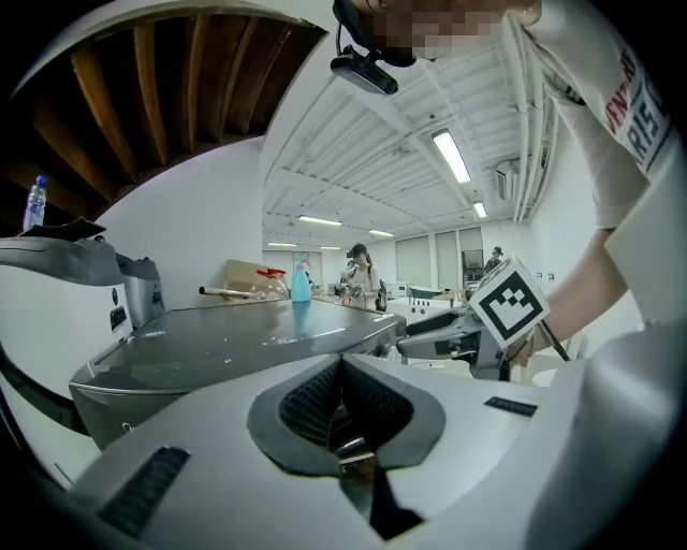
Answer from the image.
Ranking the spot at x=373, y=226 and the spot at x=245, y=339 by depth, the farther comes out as the spot at x=373, y=226.
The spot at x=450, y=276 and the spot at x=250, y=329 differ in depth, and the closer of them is the spot at x=250, y=329.
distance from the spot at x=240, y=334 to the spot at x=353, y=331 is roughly 213 millimetres
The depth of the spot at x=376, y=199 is 3484 millimetres.
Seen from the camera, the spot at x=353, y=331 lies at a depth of 292 millimetres.
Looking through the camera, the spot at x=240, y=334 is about 267 millimetres away.
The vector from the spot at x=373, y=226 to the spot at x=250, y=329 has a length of 5042 millimetres.
